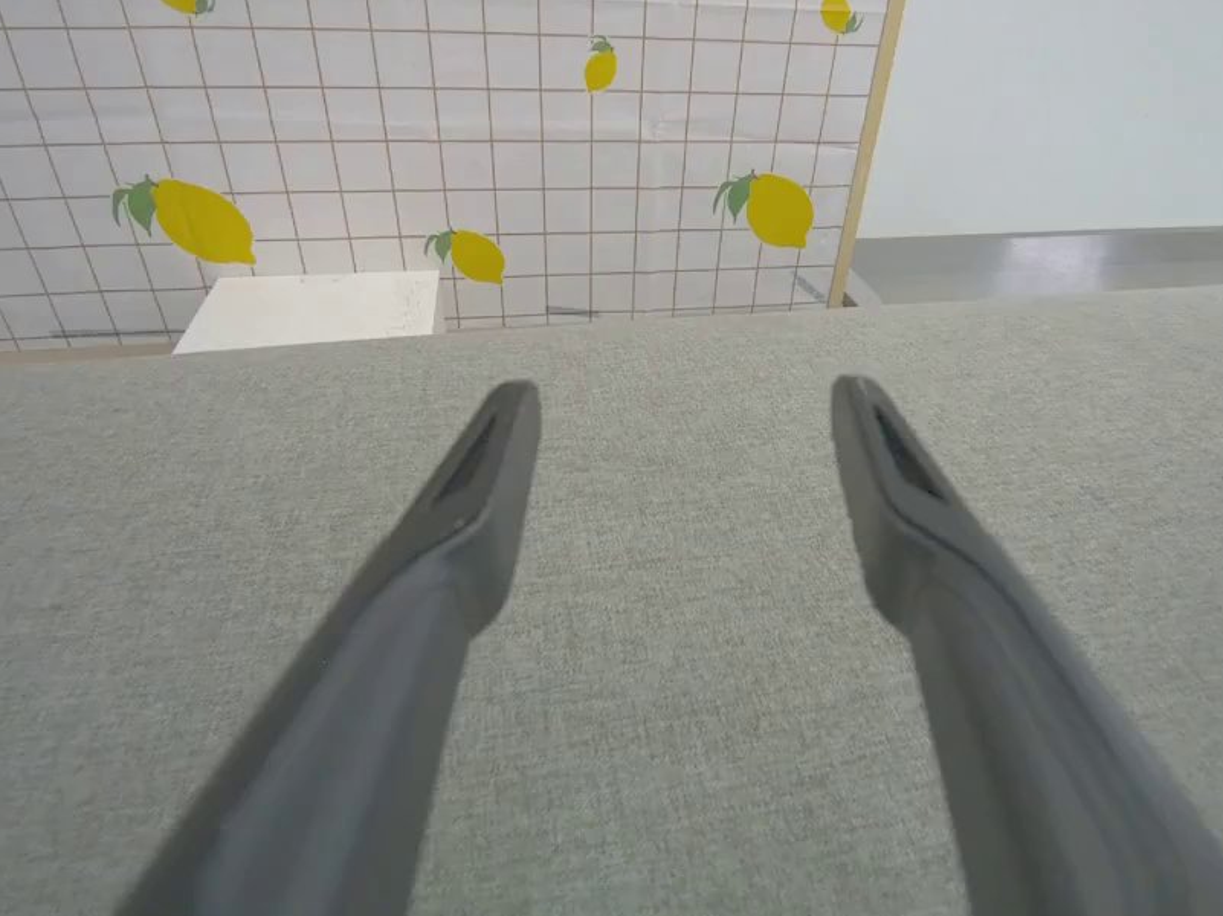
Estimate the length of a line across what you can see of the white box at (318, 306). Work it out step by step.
Physical size ≈ 22.8 cm
Endpoints: (194, 316), (438, 297)
Apparent size = √((438 - 194)² + (316 - 297)²) = 245 px
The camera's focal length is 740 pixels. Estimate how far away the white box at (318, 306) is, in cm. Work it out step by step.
Distance from the camera = focal length · physical size / apparent size = 740 · 22.8 / 245 = 68.9 cm
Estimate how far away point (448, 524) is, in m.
0.08
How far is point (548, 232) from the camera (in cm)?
79.8
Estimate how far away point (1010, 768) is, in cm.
5.8
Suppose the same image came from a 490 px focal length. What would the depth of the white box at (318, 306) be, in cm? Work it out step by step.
Distance from the camera = focal length · physical size / apparent size = 490 · 22.8 / 245 = 45.6 cm
